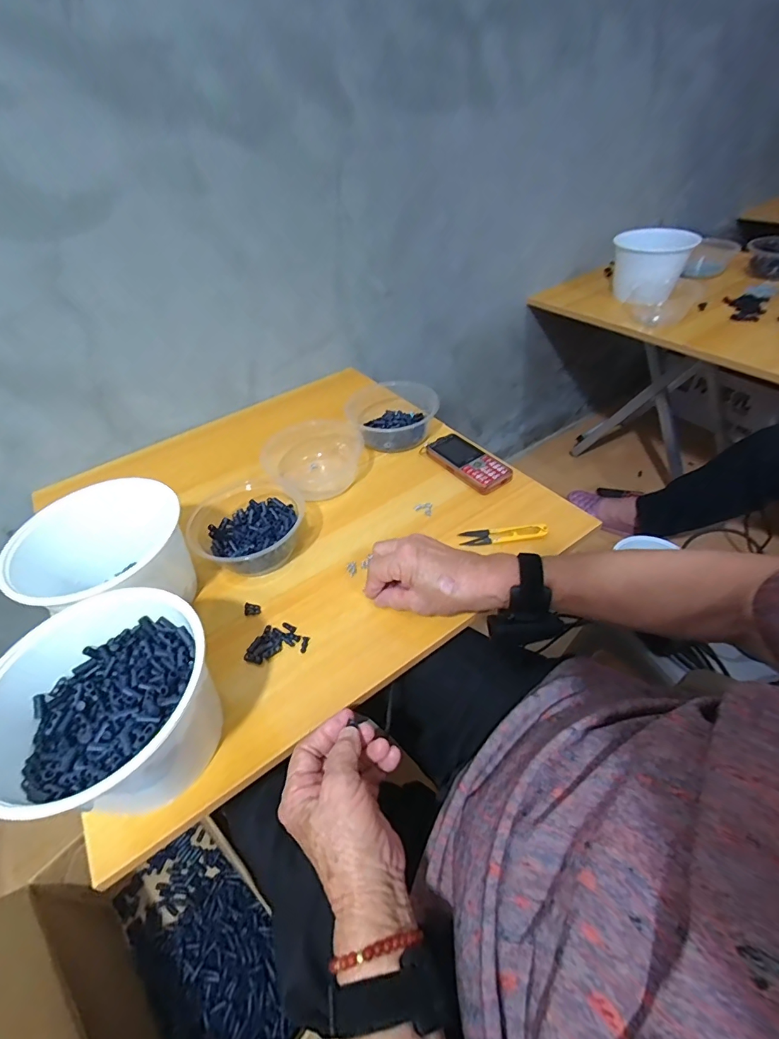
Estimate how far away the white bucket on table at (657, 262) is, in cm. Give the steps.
Edge pixels: (613, 241), (701, 241)
Actual span parallel to the image plane ≈ 18.9 cm
Span in pixels = 701 - 613 = 88 px
Focal length ≈ 440 px
Depth = focal length · actual span / span in pixels = 440 · 18.9 / 88 = 94.5 cm
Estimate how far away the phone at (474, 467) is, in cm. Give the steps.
Edge pixels: (437, 439), (502, 485)
Actual span parallel to the image plane ≈ 11.6 cm
Span in pixels = √((502 - 437)² + (485 - 439)²) = 80 px
Depth = focal length · actual span / span in pixels = 440 · 11.6 / 80 = 63.8 cm
